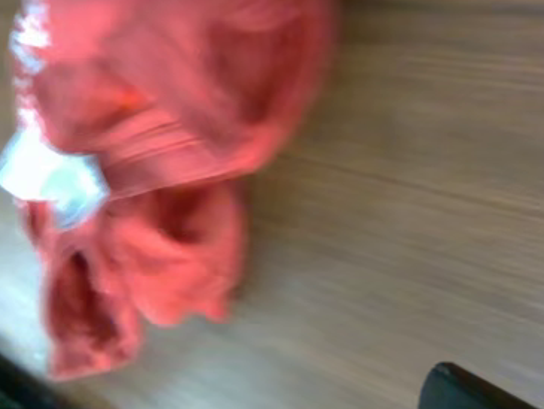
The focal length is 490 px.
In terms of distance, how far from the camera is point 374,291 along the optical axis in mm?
234

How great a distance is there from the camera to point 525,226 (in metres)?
0.200

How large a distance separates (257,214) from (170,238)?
0.210 ft

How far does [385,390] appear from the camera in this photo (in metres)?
0.242

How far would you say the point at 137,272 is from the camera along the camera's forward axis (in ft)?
0.671

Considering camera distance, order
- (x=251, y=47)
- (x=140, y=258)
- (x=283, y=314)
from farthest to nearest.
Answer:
(x=283, y=314) → (x=140, y=258) → (x=251, y=47)

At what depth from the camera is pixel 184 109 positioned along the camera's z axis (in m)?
0.188

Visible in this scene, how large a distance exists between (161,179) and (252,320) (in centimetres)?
11.0

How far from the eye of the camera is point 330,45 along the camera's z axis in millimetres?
220

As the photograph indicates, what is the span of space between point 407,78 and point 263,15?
2.69 inches

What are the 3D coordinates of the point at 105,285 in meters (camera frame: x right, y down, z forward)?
(-0.087, 0.043, 0.243)

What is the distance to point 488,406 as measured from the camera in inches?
3.14

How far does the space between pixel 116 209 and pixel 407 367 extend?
15.2cm

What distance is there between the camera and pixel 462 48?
0.197 m

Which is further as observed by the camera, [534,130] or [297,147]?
[297,147]

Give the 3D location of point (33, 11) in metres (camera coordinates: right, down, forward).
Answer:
(-0.120, -0.098, 0.230)

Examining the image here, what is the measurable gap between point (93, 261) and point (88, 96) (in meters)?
0.079

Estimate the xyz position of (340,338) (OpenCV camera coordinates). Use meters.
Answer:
(0.033, 0.067, 0.248)

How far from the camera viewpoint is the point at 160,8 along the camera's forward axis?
0.588ft

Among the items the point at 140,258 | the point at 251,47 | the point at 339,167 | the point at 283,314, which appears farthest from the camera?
the point at 283,314

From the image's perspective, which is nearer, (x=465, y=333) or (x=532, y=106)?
(x=532, y=106)

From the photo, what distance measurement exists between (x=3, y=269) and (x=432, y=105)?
1.188 feet
